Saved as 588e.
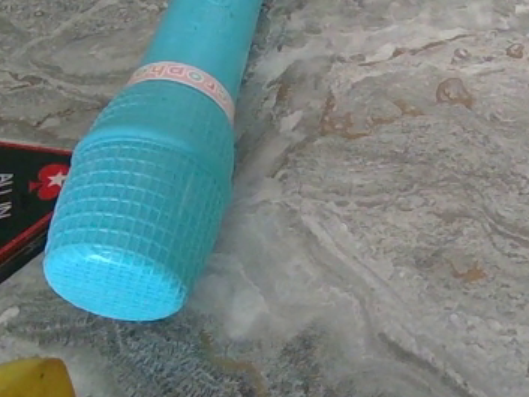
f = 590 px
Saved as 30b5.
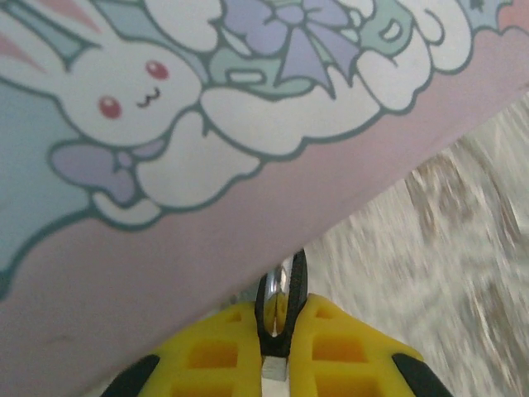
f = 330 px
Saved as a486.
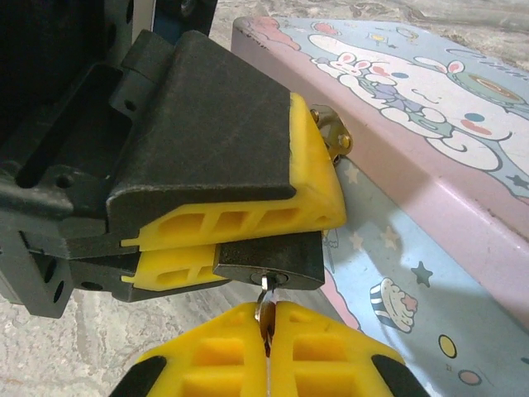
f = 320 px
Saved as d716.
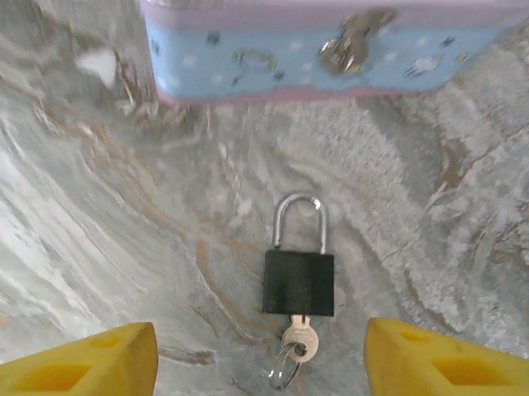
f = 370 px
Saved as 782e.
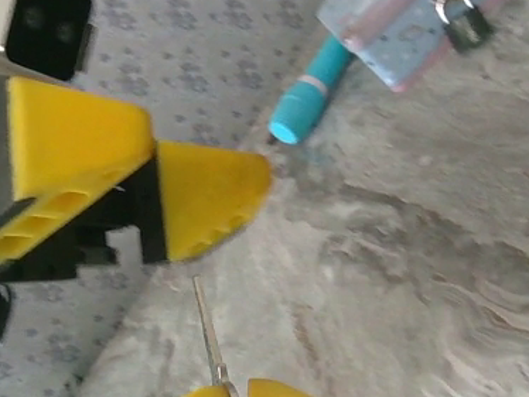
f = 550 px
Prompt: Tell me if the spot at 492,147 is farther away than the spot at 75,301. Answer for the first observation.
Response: Yes

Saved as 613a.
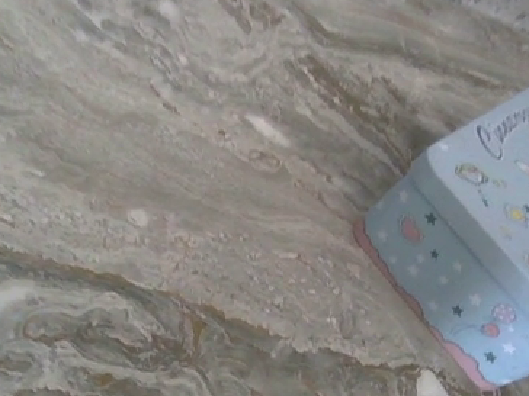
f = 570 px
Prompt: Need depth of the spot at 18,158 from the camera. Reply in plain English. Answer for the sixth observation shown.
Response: Looks like 27.5 centimetres.

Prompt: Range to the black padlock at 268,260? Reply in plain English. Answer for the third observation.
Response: I'd estimate 8.8 centimetres.

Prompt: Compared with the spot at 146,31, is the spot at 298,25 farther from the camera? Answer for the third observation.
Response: Yes

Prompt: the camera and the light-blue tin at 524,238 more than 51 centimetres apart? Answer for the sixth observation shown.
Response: No

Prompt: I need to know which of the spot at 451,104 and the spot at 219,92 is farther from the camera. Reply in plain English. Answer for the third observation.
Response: It's the spot at 451,104.

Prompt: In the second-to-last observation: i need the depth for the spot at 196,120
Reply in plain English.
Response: I'd say 77.6 centimetres.

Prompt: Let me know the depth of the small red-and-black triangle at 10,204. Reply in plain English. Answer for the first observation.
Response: 20.7 centimetres.

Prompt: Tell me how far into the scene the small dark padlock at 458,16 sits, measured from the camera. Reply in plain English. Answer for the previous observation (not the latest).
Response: 47.4 centimetres, roughly.

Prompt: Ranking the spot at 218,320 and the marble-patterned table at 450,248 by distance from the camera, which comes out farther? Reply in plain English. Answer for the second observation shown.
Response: The marble-patterned table at 450,248, I'd say.

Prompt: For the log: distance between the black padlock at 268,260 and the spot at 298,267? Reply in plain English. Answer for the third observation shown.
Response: roughly 0.9 centimetres

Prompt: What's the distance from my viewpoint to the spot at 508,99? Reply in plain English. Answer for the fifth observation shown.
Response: That's 40.9 centimetres.

